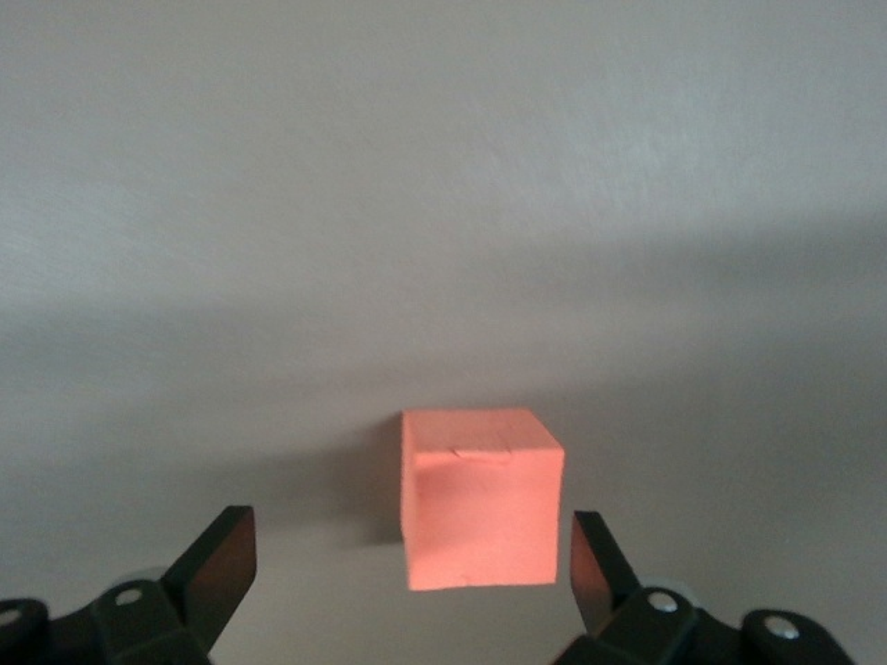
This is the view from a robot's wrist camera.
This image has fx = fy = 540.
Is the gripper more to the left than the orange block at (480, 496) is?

yep

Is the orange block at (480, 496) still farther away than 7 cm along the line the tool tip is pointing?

nope

